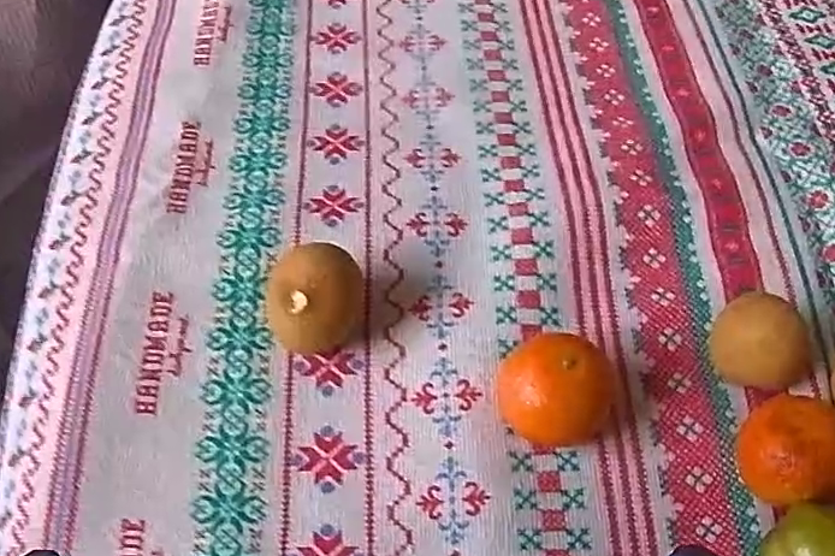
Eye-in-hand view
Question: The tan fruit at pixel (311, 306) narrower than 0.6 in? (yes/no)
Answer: No.

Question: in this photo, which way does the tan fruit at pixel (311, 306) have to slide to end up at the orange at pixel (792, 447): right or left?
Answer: Right.

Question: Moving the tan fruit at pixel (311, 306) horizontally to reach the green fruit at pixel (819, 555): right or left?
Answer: Right.

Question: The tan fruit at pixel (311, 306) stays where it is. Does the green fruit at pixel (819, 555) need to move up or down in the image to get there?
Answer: Up.

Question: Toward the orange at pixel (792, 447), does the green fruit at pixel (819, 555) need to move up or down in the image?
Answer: Up.

